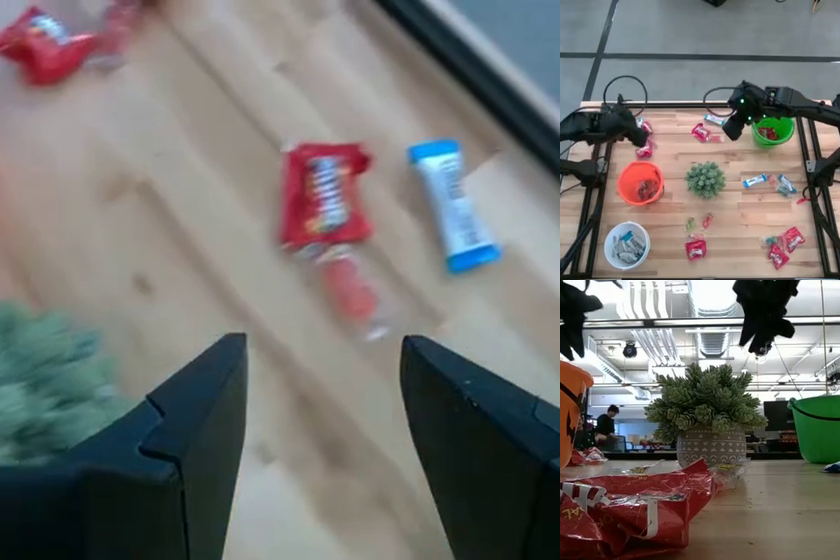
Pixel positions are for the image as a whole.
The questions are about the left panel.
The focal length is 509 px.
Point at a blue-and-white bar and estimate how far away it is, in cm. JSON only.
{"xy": [453, 206], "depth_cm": 34.3}
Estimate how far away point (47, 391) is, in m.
0.252
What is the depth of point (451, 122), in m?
0.373
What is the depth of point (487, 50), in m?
0.374
